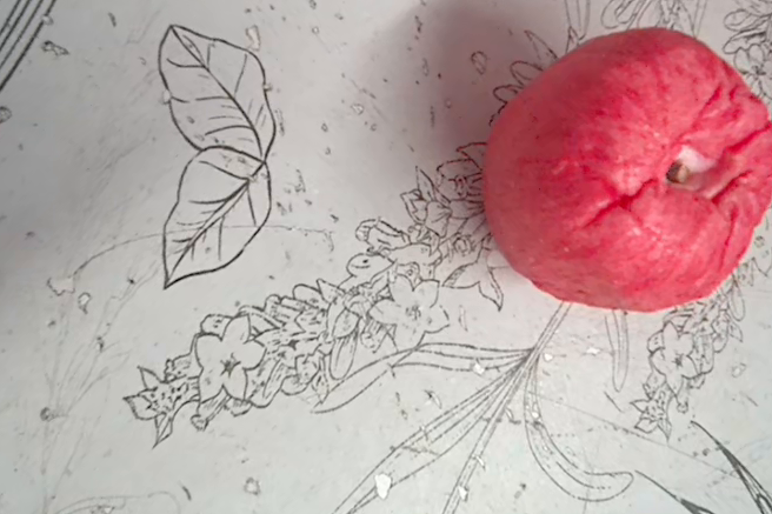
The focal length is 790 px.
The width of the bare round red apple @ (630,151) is 7.1 centimeters.
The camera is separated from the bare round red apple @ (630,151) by 18.4 centimeters.
